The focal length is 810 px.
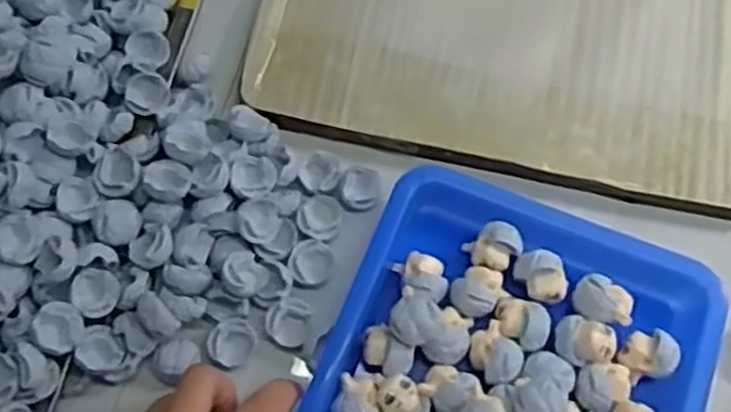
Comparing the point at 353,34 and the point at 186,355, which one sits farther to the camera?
the point at 353,34

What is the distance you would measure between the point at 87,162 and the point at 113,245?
0.150 ft

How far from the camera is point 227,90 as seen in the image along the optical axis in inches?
18.19

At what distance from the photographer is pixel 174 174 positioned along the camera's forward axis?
410 mm

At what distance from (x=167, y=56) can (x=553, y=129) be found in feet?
0.734

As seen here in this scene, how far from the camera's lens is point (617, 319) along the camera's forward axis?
40.3 centimetres

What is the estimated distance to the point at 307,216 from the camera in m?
0.432

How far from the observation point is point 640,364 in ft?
1.298

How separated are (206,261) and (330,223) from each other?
2.68 inches

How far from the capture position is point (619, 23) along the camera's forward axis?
18.91 inches

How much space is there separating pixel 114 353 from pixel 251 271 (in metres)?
0.077

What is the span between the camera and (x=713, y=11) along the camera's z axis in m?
0.479

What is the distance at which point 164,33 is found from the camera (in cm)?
45.7

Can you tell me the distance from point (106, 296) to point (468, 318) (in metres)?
0.180

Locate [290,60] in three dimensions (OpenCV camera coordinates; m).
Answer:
(-0.044, -0.086, 0.470)

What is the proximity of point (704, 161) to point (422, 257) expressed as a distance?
0.552ft

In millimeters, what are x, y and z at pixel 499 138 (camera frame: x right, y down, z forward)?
(75, -39, 455)

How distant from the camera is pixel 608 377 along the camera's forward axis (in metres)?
0.393

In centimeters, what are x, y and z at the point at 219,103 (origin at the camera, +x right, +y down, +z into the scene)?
(-8.4, -5.9, 45.6)

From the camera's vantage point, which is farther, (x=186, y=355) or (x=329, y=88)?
(x=329, y=88)
